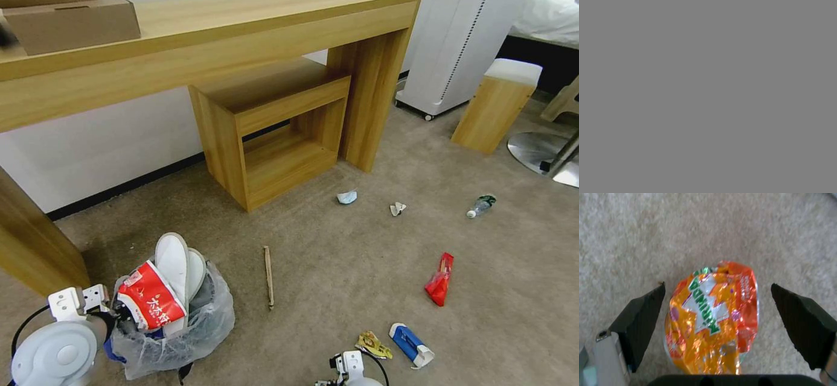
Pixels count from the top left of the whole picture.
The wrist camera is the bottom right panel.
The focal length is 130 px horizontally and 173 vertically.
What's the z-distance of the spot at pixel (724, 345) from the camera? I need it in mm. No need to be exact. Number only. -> 122
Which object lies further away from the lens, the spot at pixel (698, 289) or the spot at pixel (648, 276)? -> spot at pixel (648, 276)
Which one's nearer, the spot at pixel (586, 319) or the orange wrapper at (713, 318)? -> orange wrapper at (713, 318)
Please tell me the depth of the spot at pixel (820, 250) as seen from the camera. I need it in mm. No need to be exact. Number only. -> 154
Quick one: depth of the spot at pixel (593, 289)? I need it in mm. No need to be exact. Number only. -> 149
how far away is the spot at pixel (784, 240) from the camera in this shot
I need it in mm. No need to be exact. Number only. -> 152
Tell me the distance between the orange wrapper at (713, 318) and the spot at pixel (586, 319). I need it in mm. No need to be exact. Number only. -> 152
